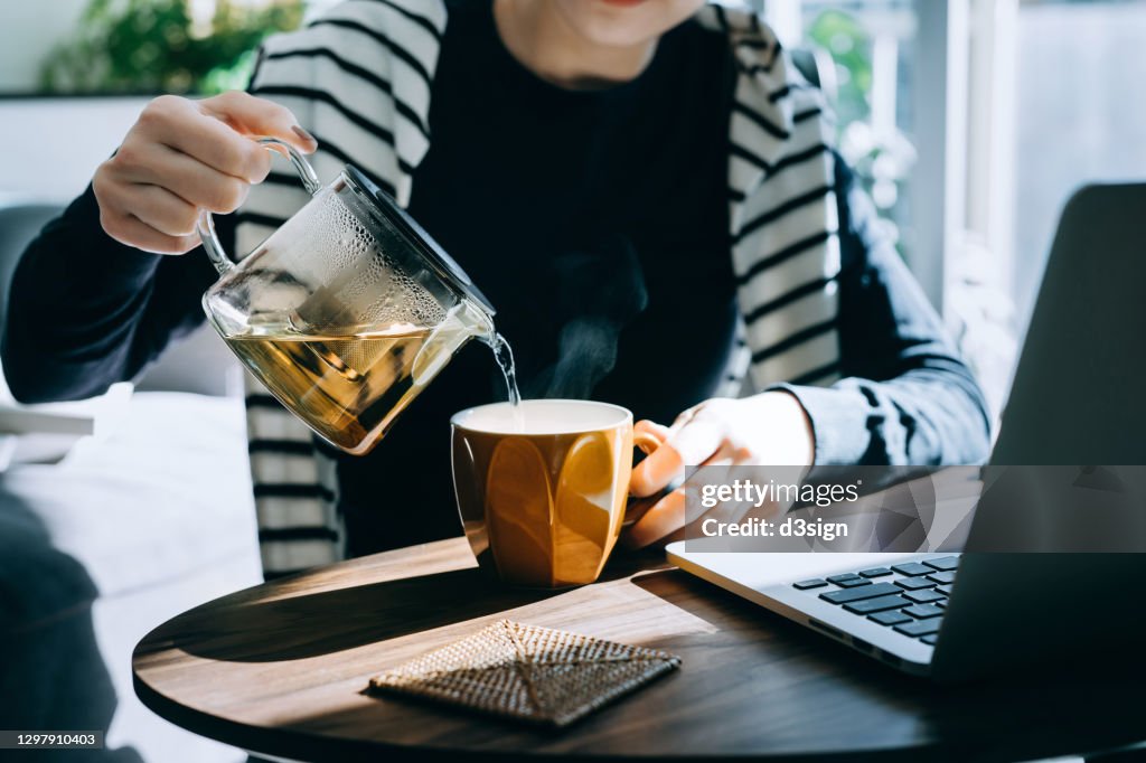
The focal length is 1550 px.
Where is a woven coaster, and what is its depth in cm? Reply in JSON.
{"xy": [528, 672], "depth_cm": 71.6}
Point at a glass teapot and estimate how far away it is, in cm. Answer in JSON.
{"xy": [343, 307], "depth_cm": 82.1}
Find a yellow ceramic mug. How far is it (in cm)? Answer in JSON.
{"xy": [544, 487], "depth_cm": 81.7}
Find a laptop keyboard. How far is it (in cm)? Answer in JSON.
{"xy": [893, 594], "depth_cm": 78.6}
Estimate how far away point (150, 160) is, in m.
0.85
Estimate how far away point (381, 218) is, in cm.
79.1
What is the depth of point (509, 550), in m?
0.84
